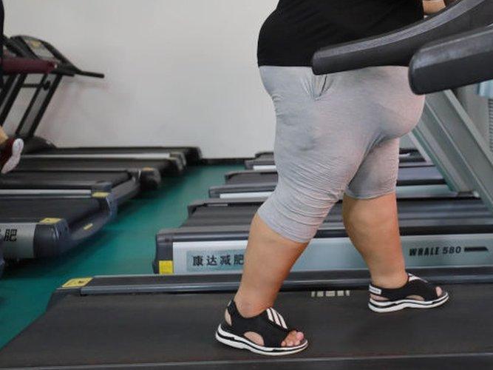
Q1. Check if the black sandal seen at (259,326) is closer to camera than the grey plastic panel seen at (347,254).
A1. Yes.

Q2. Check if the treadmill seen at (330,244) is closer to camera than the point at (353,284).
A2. No.

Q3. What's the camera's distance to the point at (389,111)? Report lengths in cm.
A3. Roughly 268.0 centimeters.

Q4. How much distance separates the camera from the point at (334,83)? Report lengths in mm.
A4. Roughly 2640 millimeters.

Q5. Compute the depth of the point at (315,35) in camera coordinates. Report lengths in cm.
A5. Roughly 266.3 centimeters.

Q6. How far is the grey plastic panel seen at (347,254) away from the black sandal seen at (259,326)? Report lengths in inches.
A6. Roughly 39.5 inches.

